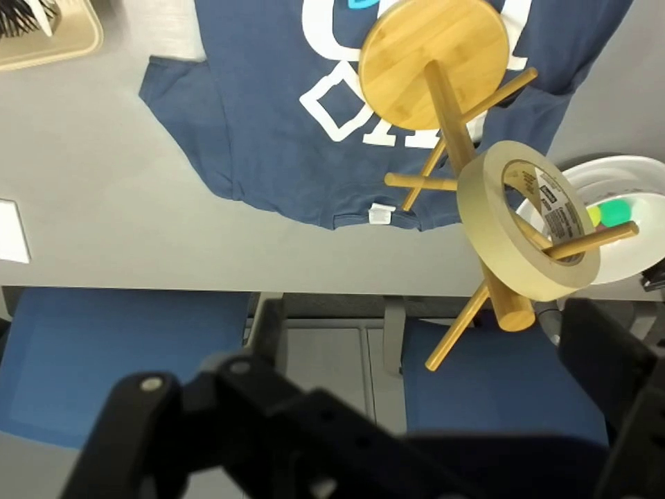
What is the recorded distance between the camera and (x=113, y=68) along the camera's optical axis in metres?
0.572

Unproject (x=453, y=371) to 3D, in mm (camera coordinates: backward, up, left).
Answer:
(-1158, -276, -273)

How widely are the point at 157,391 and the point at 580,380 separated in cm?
11.6

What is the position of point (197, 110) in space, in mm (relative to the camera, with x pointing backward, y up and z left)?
(-608, 167, 162)

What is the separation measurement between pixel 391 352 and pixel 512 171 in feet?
2.716

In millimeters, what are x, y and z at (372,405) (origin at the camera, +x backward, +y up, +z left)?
(-1928, -592, -150)

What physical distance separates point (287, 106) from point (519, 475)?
571 millimetres

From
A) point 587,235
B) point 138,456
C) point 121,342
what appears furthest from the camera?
point 121,342

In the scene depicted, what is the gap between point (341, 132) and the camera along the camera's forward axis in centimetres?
63.8

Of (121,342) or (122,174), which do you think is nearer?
(122,174)

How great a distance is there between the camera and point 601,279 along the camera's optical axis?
0.751 m

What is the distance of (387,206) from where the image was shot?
720 millimetres

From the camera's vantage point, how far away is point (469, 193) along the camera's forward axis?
0.334 m

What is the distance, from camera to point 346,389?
1.958 metres

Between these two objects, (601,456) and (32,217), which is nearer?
(601,456)

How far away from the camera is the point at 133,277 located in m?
0.838

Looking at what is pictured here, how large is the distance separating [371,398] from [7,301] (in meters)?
1.318

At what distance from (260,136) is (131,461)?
583 mm

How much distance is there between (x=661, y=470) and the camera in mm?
78

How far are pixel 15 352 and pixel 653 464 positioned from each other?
115.1cm

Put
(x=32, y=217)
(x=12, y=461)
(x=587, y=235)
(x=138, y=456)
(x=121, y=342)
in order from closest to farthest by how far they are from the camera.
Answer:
(x=138, y=456), (x=587, y=235), (x=32, y=217), (x=121, y=342), (x=12, y=461)

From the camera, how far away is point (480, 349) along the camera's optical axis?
46.84 inches
